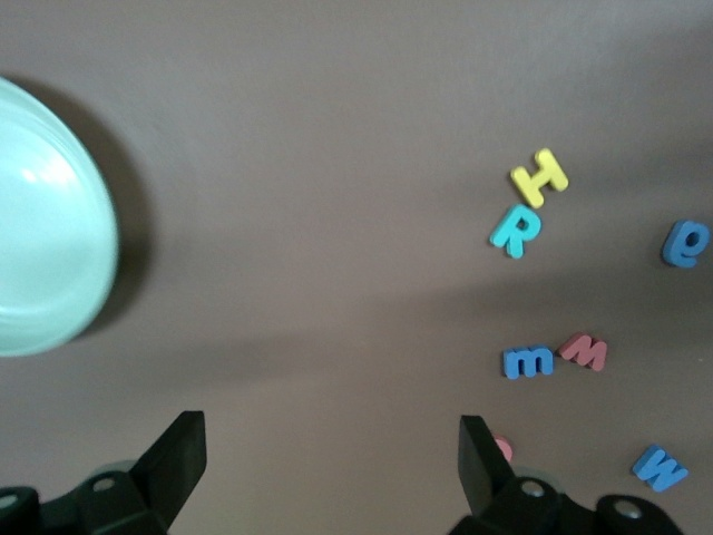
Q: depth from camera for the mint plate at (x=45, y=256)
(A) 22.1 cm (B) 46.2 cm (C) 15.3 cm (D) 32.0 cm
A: D
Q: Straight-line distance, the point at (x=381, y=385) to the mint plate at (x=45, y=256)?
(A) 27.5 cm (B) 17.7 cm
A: A
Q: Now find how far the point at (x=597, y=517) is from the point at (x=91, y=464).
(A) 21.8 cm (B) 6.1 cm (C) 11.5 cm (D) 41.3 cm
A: D
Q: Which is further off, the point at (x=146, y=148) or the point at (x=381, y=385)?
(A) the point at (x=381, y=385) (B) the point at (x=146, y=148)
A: A
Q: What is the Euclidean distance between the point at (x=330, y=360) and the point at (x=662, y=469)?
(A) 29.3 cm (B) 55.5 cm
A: A
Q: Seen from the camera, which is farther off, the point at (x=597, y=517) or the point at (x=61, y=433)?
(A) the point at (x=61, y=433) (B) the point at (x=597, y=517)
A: A
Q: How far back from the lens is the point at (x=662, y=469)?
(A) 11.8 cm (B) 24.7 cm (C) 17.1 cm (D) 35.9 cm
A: D
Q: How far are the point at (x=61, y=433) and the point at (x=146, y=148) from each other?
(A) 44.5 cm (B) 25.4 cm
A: B
